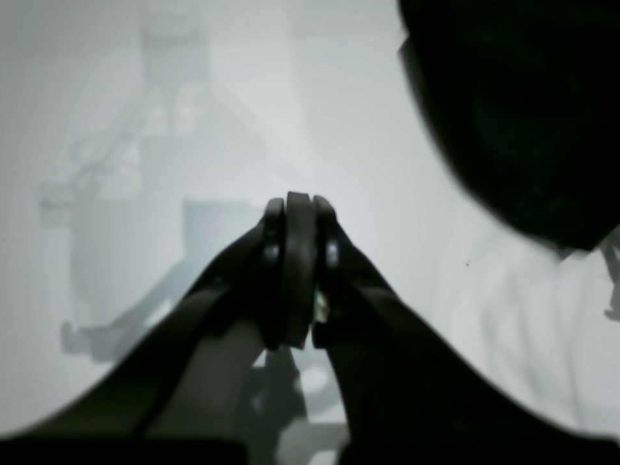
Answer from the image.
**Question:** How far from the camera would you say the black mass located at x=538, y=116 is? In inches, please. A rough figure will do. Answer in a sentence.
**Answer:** Looking through the camera, the black mass located at x=538, y=116 is about 9 in away.

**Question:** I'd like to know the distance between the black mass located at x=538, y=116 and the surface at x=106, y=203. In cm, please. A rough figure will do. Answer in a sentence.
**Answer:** Measured in 3D, the distance from the black mass located at x=538, y=116 to the surface at x=106, y=203 is 26 cm.

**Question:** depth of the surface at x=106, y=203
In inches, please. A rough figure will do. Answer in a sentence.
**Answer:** The camera sees the surface at x=106, y=203 at a depth of 8 in.

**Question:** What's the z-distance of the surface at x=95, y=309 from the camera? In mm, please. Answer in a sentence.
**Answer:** The surface at x=95, y=309 is at a depth of 184 mm.

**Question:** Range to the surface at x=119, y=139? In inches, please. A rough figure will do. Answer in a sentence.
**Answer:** The surface at x=119, y=139 lies at roughly 8 in from the camera.

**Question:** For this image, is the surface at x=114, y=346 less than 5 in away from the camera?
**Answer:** No.

